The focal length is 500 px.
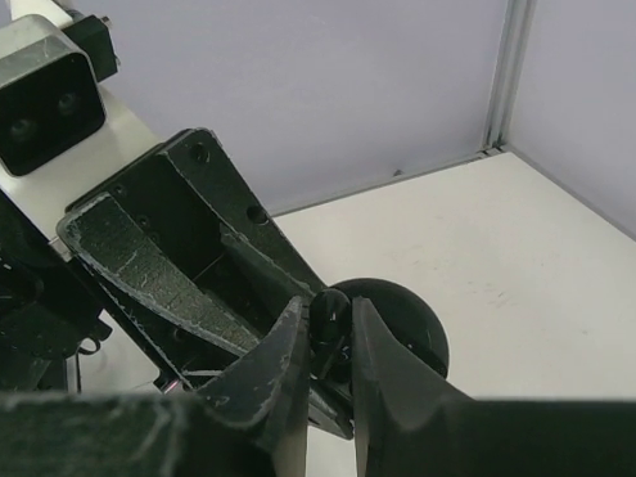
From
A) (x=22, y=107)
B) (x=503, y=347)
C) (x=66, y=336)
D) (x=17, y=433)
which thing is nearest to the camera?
(x=17, y=433)

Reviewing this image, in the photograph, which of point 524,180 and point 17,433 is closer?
point 17,433

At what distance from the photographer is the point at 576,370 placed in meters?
0.506

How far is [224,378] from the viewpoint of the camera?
0.288ft

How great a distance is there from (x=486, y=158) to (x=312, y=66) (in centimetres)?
33.3

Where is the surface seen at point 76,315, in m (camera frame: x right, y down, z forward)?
(-0.140, 0.045, 0.292)

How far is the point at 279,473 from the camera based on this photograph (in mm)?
60

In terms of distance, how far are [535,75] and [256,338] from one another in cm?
78.0

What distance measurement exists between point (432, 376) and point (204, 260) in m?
0.140

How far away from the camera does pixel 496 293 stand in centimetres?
59.4

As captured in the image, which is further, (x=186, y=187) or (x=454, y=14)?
(x=454, y=14)

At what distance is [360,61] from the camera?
731 mm

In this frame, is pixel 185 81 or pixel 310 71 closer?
pixel 185 81

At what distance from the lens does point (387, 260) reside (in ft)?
2.127

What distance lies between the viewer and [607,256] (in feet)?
2.088

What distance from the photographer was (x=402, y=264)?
64.1 centimetres

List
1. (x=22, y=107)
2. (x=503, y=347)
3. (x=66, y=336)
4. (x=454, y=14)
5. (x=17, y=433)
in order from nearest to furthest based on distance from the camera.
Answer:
(x=17, y=433) < (x=22, y=107) < (x=66, y=336) < (x=503, y=347) < (x=454, y=14)

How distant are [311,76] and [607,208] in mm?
477

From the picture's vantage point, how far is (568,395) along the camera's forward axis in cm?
48.5

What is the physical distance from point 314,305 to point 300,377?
0.056 metres

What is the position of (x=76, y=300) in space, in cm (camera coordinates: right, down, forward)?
(-14.1, 3.6, 29.4)

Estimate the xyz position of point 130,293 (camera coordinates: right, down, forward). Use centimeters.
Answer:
(-6.5, 1.9, 17.5)

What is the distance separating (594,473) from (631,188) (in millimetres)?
775
